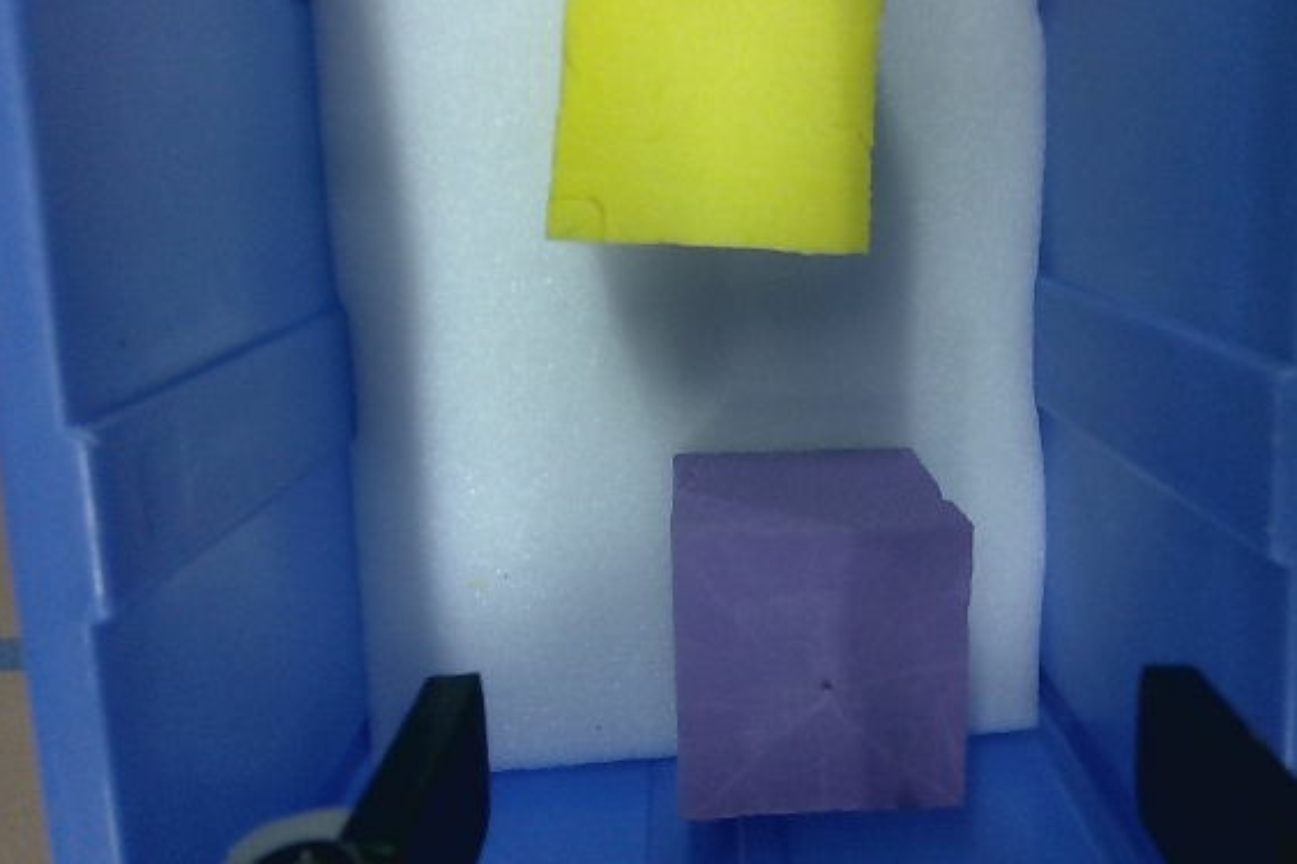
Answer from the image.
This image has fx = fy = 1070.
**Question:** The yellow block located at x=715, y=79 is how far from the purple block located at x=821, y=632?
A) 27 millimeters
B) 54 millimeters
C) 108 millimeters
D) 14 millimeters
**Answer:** C) 108 millimeters

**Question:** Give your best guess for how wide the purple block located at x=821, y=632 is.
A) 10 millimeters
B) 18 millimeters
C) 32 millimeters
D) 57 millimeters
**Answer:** D) 57 millimeters

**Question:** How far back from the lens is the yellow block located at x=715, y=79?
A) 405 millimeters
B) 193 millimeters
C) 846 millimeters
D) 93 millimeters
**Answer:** B) 193 millimeters

